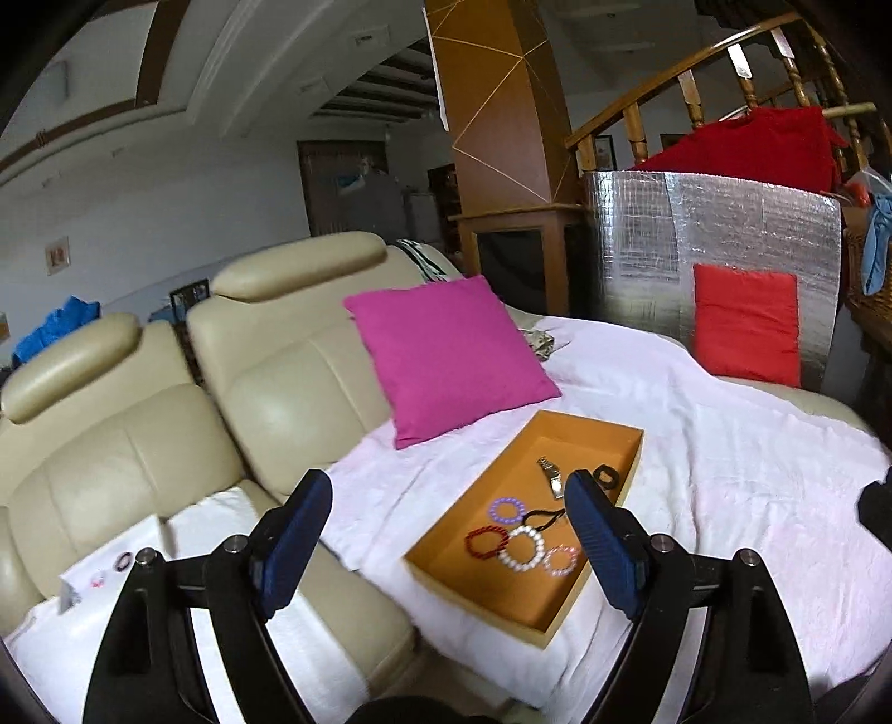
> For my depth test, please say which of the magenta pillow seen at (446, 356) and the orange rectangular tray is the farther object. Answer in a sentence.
The magenta pillow lies farther out.
